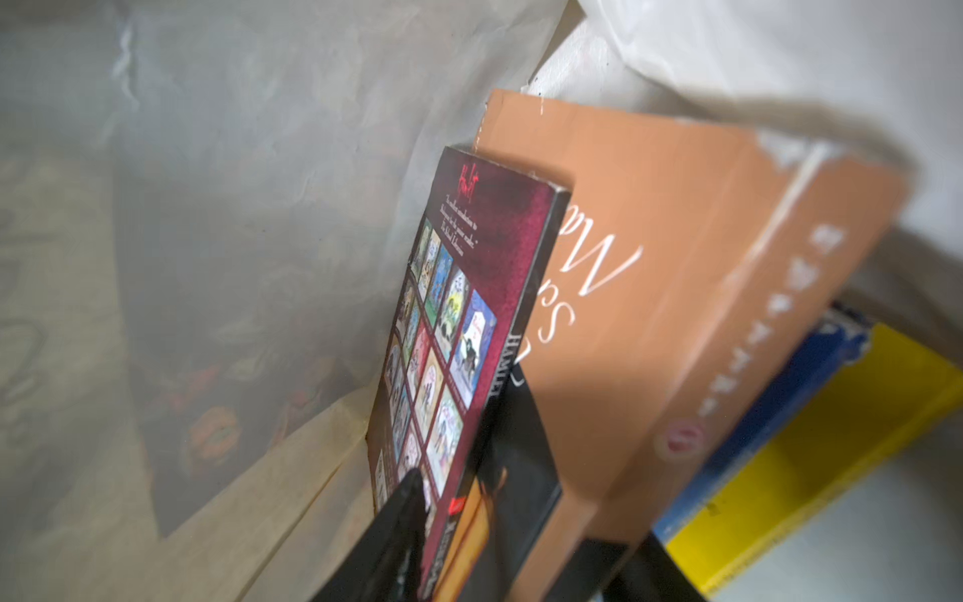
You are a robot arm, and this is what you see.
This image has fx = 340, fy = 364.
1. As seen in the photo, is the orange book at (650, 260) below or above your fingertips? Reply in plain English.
The orange book at (650, 260) appears above the fingertips in the photo.
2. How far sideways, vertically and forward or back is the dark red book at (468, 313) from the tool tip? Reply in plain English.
0.4 inches to the left, 1.4 inches up and 1.2 inches forward to get there.
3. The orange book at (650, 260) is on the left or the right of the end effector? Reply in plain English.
The orange book at (650, 260)? right.
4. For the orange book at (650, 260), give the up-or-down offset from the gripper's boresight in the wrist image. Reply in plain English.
Nudge it 2.7 inches up.
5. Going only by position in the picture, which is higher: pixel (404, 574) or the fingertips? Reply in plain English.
In the picture, the fingertips appear higher than pixel (404, 574).
